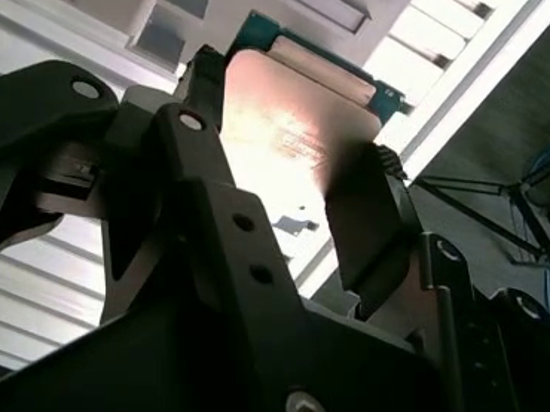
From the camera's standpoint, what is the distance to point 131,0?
0.704 ft

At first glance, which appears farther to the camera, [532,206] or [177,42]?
[532,206]

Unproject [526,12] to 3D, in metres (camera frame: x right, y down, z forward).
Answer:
(0.158, -0.121, 0.368)

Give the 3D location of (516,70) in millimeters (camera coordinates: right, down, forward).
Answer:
(525, -296, 1289)

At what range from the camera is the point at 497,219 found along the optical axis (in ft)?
4.641

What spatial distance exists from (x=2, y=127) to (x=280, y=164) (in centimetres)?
8.1

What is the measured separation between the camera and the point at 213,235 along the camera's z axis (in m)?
0.080

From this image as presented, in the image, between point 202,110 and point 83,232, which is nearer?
point 202,110

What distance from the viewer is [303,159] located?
6.04 inches

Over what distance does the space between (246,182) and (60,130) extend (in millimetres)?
68

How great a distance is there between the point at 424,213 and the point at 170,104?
1466 millimetres

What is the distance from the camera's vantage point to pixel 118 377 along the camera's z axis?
65mm

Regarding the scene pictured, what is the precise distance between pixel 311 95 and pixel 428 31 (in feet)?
0.861

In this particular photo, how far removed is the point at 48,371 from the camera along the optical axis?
62 mm

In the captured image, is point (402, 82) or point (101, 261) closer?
point (402, 82)

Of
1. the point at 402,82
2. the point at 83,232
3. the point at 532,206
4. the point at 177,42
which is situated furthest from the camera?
the point at 532,206

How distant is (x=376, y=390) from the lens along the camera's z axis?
8.1 centimetres

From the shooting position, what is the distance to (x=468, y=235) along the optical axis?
5.132 feet

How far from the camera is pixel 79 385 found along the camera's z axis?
6.2 centimetres

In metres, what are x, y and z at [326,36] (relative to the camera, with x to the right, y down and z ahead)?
(0.032, -0.107, 0.368)

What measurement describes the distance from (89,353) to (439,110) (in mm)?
378

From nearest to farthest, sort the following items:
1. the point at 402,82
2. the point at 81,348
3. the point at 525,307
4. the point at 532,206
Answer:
the point at 81,348
the point at 525,307
the point at 402,82
the point at 532,206

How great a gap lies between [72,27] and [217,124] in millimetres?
297
